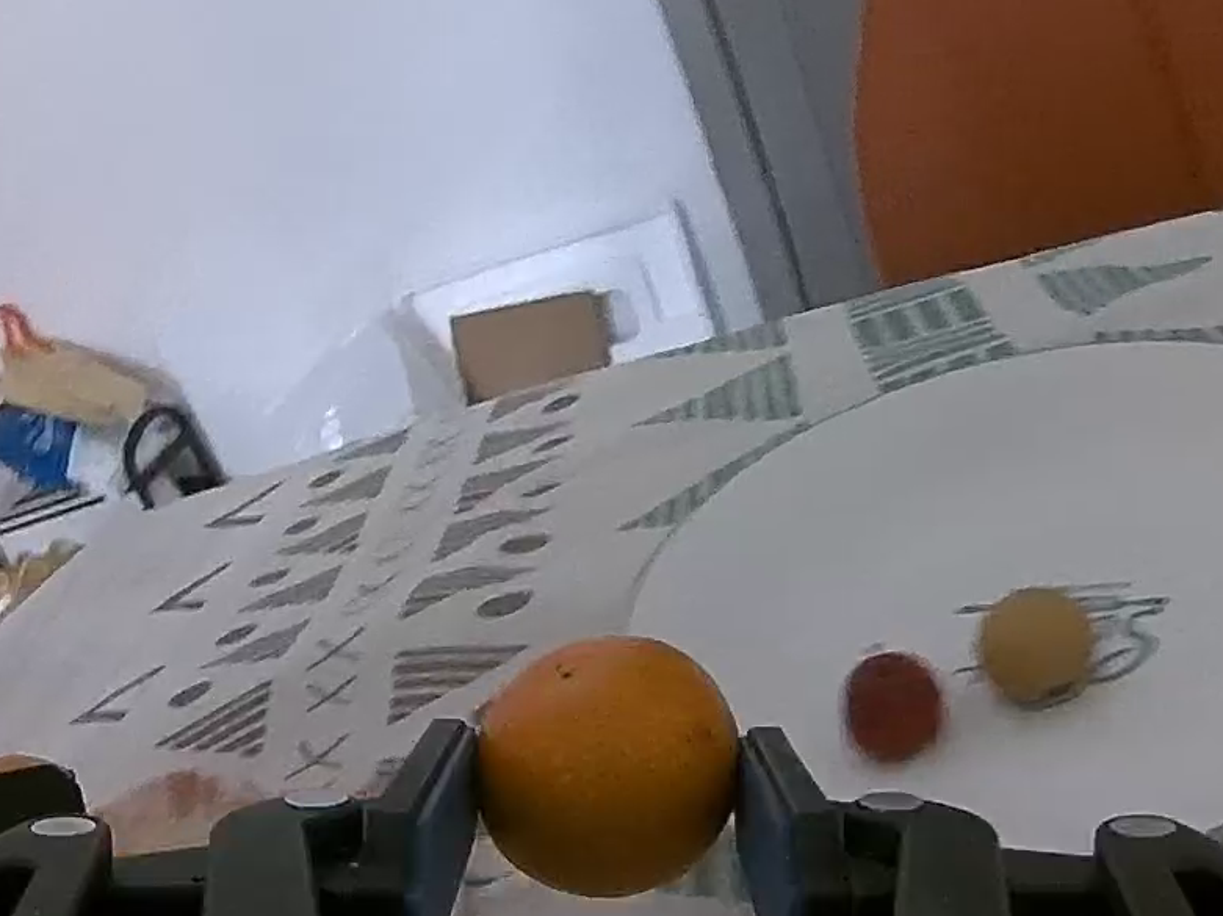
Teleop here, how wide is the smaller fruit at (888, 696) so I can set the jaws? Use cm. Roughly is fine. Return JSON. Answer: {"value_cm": 2}
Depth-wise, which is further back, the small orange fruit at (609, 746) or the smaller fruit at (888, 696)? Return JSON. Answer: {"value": "smaller fruit"}
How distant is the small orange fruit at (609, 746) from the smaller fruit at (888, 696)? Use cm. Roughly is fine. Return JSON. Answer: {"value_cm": 15}
